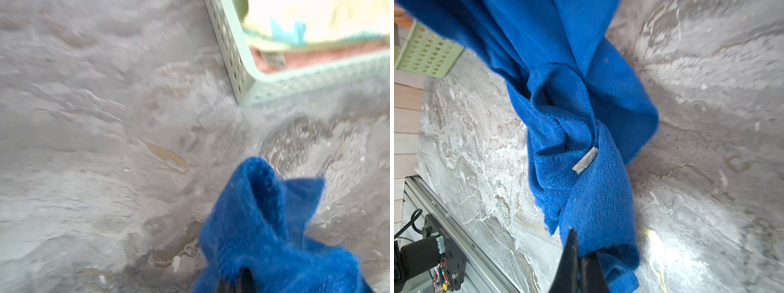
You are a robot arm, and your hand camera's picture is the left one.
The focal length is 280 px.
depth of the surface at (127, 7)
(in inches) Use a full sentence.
The surface at (127, 7) has a depth from the camera of 12.9 inches.
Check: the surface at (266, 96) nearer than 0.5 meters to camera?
yes
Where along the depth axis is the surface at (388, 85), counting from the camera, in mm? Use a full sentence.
The camera sees the surface at (388, 85) at a depth of 342 millimeters.
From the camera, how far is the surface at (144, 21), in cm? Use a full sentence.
From where the picture was taken, the surface at (144, 21) is about 32.5 centimeters away.
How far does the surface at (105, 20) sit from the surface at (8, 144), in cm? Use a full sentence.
The estimated distance from the surface at (105, 20) to the surface at (8, 144) is 15.1 centimeters.
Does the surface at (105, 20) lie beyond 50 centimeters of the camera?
no
